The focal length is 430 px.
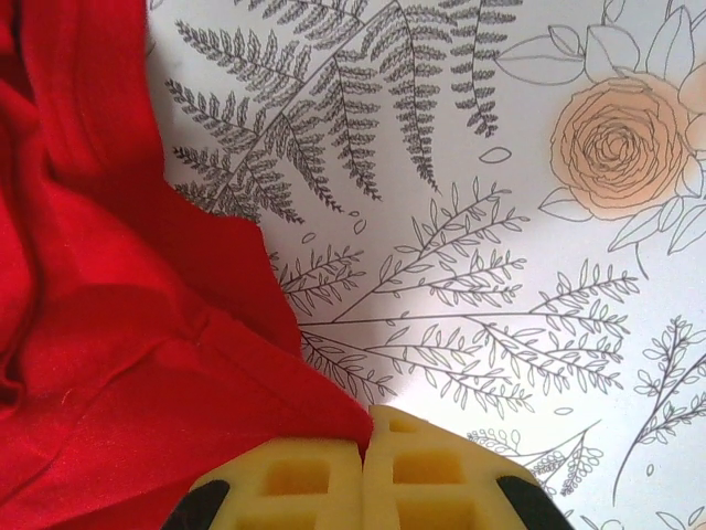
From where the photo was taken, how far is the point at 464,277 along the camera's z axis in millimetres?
135

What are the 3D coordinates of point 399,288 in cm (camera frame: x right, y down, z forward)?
(1.4, 0.8, 13.7)

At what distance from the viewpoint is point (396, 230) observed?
0.135 m

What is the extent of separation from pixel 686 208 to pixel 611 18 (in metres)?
0.060

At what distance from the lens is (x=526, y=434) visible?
0.139 meters

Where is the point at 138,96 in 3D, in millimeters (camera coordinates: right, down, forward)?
(-68, -52, 133)

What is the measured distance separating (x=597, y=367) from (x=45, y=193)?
178 millimetres

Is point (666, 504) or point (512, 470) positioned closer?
point (512, 470)

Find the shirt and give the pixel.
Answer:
(99,331)

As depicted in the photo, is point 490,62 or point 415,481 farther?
point 490,62

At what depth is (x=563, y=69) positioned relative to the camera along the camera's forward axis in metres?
0.125

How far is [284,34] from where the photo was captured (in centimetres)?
13.1

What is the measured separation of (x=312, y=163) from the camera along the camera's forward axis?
0.135 metres

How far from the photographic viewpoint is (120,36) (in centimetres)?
13.2

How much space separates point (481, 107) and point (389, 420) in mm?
94

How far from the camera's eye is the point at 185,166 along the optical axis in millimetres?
139

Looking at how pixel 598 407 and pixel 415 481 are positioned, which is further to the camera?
pixel 598 407

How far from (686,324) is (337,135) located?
0.122 m
